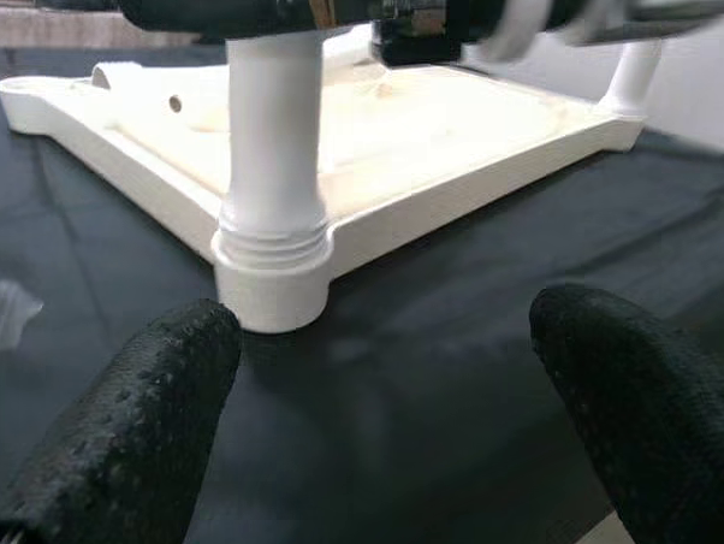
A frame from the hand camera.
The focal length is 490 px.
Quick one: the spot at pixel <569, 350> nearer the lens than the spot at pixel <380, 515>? yes
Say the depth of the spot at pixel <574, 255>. The scene depth at the spot at pixel <574, 255> is 32.9 cm.
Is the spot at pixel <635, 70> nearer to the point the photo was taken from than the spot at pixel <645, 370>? no
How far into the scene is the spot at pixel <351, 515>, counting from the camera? The camera sees the spot at pixel <351, 515> at a depth of 16.1 cm.
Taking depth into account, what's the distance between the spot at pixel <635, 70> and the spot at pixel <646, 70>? A straight line from the spot at pixel <635, 70> to the spot at pixel <646, 70> would be 1.0 cm long.
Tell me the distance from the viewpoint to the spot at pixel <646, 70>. Measured from the camera, the spot at pixel <646, 70> is 47.4 cm away.
